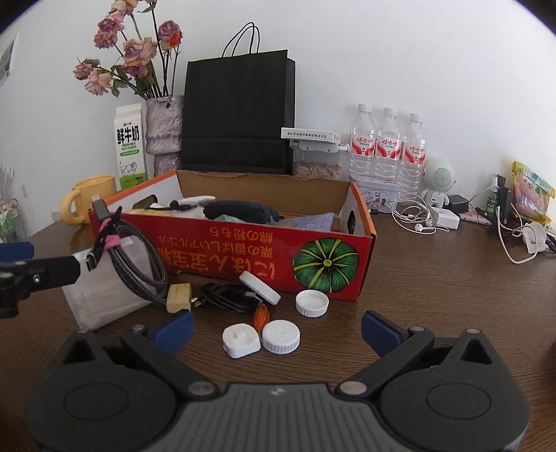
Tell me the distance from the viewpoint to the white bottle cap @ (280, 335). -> 0.193 metres
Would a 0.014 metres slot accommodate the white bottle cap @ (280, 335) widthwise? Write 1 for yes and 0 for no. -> 0
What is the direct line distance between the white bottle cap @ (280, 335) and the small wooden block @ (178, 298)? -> 0.099 metres
